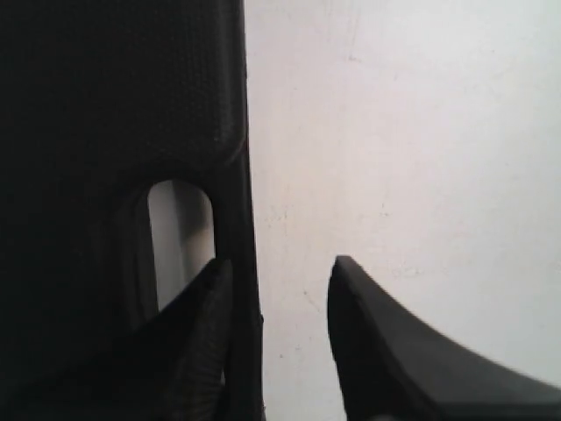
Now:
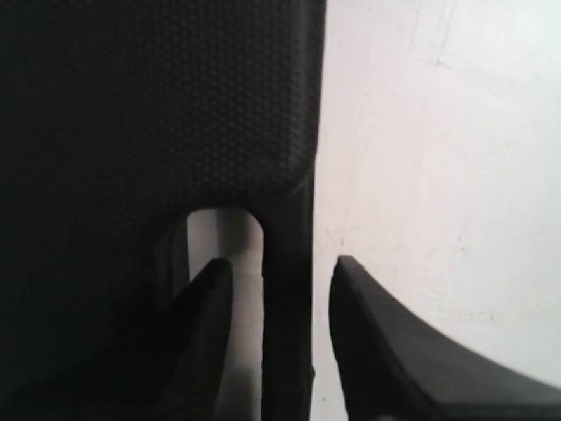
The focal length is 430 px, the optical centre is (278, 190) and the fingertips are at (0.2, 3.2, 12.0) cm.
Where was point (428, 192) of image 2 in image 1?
[352, 168]
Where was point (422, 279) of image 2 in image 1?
[355, 242]
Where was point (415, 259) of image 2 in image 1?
[347, 225]
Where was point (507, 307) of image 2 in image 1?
[428, 262]
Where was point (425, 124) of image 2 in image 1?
[344, 110]
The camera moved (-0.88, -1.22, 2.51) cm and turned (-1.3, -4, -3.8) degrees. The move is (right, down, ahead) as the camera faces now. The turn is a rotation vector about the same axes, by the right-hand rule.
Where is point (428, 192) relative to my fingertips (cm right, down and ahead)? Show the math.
Match in image 1: (352, 168)
Lens distortion: small
Corrected for the turn = (352, 168) rotated by (1.3, 4, 3.8) degrees = (385, 164)
Shift in x = 385 - 428 = -43 px
Pixels from centre = 385 - 278 = 107 px
Depth = (focal length * move right - pixels from centre * move ahead) / shift = (430 * (-0.88) - 107 * 2.51) / (-43) = (-378.4 - 268.57) / (-43) = -646.97 / (-43) = 15.0 cm
Right of the camera = (x - centre x) * depth / focal length = (428 - 278) * 15.0 / 430 = 5.2 cm
Down from the camera = (y - centre y) * depth / focal length = (192 - 190) * 15.0 / 430 = 0.1 cm
Offset = (right, down, depth) - fingertips = (5.2, 0.1, 15.0) - (0.2, 3.2, 12.0) = (5.0, -3.1, 3.0) cm
Would closing now pinch that exact spot? no
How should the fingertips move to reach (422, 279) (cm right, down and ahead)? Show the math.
Match in image 1: (355, 242)
Lens distortion: small
Corrected for the turn = (355, 242) rotated by (1.3, 4, 3.8) degrees = (383, 239)
Shift in y = 239 - 279 = -40 px
Pixels from centre = 239 - 190 = 49 px
Depth = (focal length * move down - pixels from centre * move ahead) / shift = (430 * (-1.22) - 49 * 2.51) / (-40) = (-524.6 - 122.99) / (-40) = -647.59 / (-40) = 16.2 cm
Right of the camera = (x - centre x) * depth / focal length = (422 - 278) * 16.2 / 430 = 5.4 cm
Down from the camera = (y - centre y) * depth / focal length = (279 - 190) * 16.2 / 430 = 3.4 cm
Offset = (right, down, depth) - fingertips = (5.4, 3.4, 16.2) - (0.2, 3.2, 12.0) = (5.2, 0.2, 4.2) cm
Would closing now pinch that exact spot? no
